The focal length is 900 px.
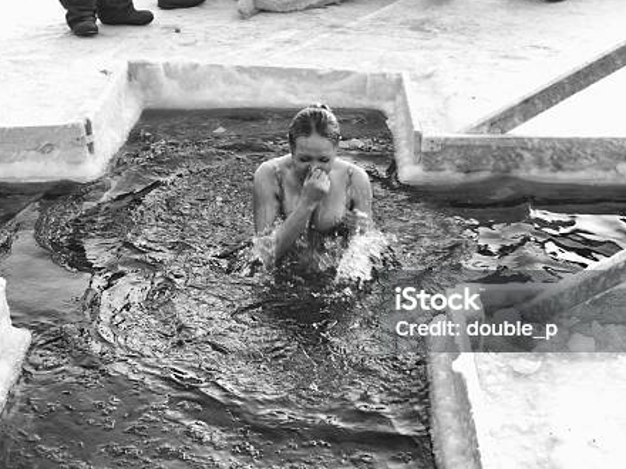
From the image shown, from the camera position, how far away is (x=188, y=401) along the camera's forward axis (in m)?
3.96

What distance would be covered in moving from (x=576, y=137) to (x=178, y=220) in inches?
104

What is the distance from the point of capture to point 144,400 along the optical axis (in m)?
3.97

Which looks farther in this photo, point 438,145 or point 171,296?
point 438,145

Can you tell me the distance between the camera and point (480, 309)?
4149 millimetres

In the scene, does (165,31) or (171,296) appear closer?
(171,296)

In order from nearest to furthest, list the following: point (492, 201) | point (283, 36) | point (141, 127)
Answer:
point (492, 201)
point (141, 127)
point (283, 36)

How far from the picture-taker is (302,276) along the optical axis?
4.87m

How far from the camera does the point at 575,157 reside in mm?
5953

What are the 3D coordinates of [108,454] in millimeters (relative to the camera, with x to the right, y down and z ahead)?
(-825, 888, 3656)

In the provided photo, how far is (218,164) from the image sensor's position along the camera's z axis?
20.6 feet

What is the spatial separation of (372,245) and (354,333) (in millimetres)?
786

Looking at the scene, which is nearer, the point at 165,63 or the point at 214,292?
the point at 214,292

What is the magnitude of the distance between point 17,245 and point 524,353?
9.81ft

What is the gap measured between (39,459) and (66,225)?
2.12 m

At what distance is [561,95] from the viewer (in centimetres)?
583

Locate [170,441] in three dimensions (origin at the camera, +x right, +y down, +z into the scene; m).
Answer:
(-0.59, 0.85, 3.73)

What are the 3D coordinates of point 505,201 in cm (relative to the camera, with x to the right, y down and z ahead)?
(123, -21, 580)

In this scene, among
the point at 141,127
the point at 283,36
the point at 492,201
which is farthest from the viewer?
the point at 283,36

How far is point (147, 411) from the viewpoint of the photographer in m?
3.90

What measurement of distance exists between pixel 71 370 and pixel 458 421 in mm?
1781

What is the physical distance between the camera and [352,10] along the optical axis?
9.08m

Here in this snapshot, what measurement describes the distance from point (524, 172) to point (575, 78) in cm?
69
